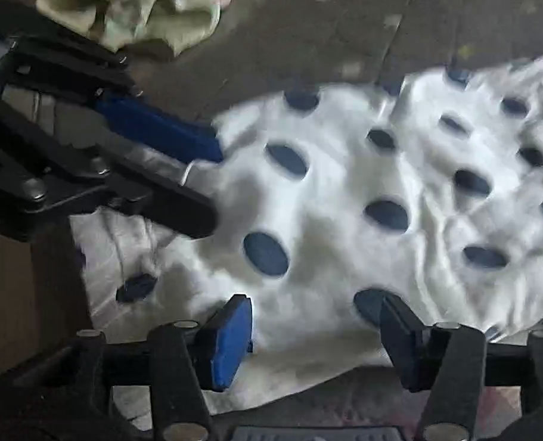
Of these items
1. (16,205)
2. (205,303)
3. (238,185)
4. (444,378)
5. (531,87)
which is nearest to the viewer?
(444,378)

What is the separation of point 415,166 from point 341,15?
9.77 inches

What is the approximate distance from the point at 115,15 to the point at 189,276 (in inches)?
13.16

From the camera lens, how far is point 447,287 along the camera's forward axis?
185 millimetres

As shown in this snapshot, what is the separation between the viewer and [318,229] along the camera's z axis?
0.20 m

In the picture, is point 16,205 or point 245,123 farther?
point 245,123

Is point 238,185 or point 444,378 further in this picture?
point 238,185

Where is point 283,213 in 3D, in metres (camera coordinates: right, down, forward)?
(0.005, -0.003, 0.206)

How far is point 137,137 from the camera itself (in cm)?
19.6

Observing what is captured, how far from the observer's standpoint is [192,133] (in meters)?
0.20

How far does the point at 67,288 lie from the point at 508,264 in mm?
233

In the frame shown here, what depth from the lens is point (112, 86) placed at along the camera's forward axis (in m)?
0.19

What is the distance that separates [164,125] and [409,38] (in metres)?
0.28

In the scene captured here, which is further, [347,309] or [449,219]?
[449,219]

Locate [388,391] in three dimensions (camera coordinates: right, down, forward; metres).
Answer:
(0.050, 0.076, 0.181)

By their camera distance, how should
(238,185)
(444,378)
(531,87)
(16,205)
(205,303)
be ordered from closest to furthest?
(444,378) → (16,205) → (205,303) → (238,185) → (531,87)

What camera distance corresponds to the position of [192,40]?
37.6 centimetres

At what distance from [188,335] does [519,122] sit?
27.4cm

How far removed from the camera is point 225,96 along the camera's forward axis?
336mm

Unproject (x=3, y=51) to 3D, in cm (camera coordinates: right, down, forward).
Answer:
(-11.9, -7.1, 15.9)

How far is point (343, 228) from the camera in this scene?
0.20m

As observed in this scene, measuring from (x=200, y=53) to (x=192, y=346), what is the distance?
34.4 cm

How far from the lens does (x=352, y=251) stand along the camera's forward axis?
0.20 meters
